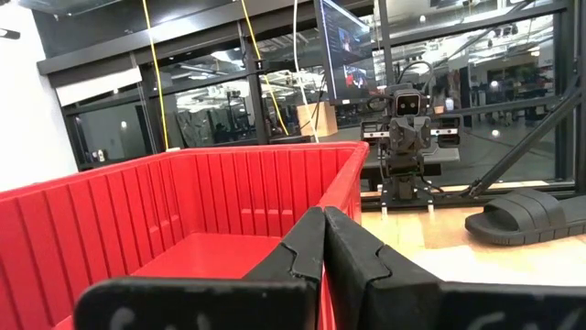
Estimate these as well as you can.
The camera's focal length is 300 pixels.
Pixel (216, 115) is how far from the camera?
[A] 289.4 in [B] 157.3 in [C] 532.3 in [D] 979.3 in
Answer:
[B]
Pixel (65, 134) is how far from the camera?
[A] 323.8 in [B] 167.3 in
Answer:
[B]
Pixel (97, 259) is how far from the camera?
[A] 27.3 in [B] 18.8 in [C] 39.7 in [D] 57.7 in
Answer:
[B]
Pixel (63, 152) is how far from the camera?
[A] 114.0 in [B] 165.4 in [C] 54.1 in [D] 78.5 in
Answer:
[B]
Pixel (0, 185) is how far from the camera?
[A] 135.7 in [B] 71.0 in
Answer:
[A]
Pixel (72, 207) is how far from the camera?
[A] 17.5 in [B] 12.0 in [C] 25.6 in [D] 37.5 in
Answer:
[A]
